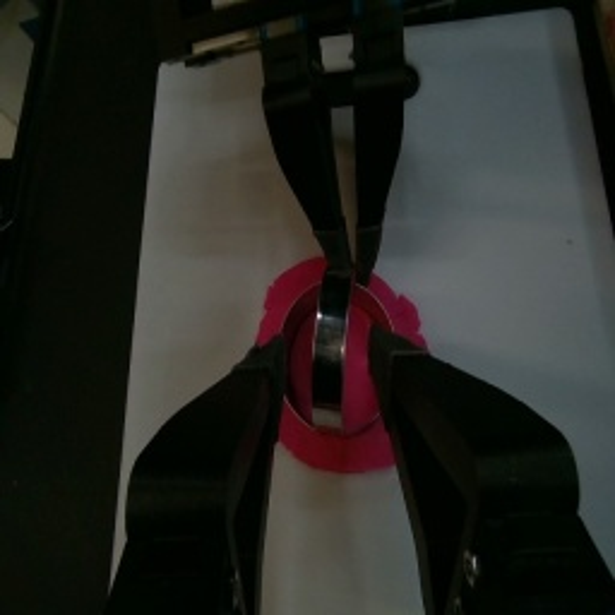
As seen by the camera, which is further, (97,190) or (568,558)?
(97,190)

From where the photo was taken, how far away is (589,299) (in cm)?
20.0

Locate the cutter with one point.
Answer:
(320, 361)

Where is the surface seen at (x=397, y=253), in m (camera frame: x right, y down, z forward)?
(0.054, -0.024, 0.221)

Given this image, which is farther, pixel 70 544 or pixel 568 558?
pixel 70 544

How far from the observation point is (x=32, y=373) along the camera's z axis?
237mm

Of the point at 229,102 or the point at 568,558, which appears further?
the point at 229,102

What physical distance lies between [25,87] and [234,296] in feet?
0.728

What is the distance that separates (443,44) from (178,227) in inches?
7.77

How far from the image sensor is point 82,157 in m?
0.270

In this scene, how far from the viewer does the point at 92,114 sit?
10.94 inches

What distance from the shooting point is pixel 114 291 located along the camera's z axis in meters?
0.242

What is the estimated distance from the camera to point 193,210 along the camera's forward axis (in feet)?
0.810

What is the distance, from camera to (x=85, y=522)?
0.211 m

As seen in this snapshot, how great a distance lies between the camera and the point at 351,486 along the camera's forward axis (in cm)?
19.5

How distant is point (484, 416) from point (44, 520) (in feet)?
0.797

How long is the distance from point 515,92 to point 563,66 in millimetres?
32

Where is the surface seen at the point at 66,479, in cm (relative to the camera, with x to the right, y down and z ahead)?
(-14.0, 7.5, 21.8)
